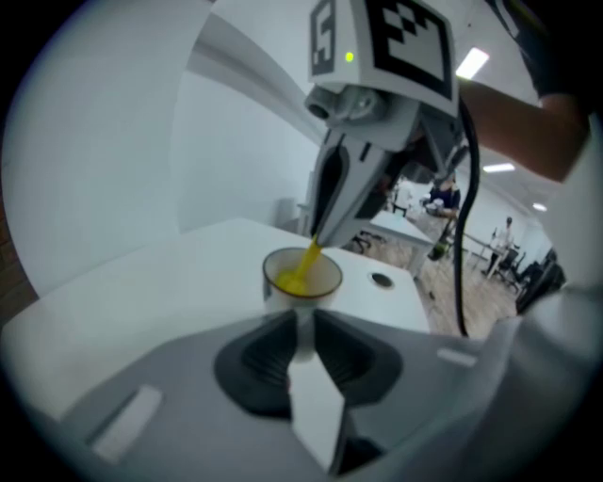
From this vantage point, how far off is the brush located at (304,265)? Approx. 15.2 centimeters.
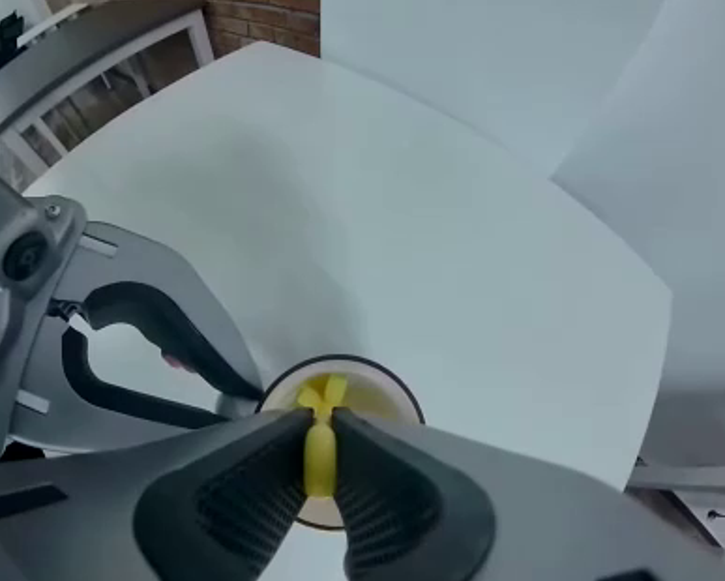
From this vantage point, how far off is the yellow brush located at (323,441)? Approx. 10.5 centimeters.
